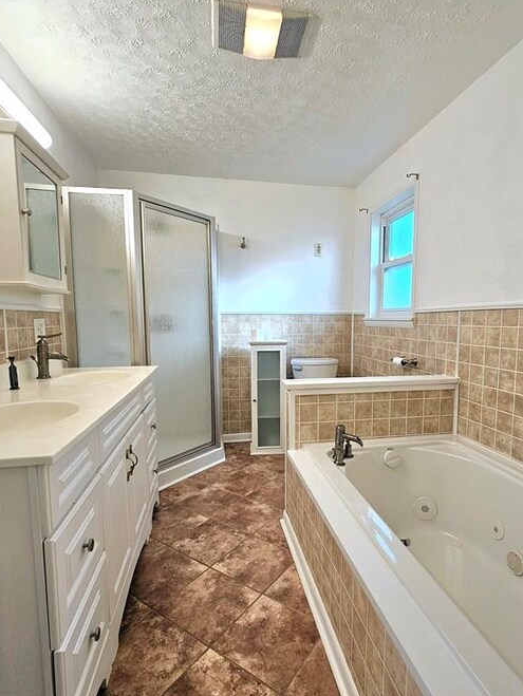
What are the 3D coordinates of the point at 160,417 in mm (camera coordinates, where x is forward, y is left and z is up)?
(2530, 712, -508)

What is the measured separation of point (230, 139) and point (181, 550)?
2.55 m

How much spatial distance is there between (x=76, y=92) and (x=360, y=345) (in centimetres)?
263

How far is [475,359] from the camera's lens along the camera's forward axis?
66.0 inches

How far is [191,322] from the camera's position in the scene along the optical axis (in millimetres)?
2730

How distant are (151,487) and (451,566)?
150 centimetres

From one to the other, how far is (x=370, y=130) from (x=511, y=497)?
221 centimetres

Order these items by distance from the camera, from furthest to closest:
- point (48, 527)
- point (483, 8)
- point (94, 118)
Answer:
point (94, 118) > point (483, 8) > point (48, 527)

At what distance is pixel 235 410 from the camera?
3.25 m

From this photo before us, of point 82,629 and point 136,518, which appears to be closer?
point 82,629

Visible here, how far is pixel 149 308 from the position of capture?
242 centimetres

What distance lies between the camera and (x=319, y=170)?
9.33ft

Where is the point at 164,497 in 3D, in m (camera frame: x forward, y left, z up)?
(2.32, 0.63, -1.00)

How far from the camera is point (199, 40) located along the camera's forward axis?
152cm

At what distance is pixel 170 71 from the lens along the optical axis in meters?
1.74

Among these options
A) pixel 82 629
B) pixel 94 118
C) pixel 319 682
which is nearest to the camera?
pixel 82 629

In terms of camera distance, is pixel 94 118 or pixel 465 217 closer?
pixel 465 217

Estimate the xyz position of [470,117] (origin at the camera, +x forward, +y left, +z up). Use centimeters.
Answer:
(170, -108, 118)

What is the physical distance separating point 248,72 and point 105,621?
2.30m

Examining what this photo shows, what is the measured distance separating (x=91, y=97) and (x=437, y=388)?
8.16 ft

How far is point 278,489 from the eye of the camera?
2361mm

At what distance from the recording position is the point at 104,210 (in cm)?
229

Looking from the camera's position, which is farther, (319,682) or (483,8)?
(483,8)
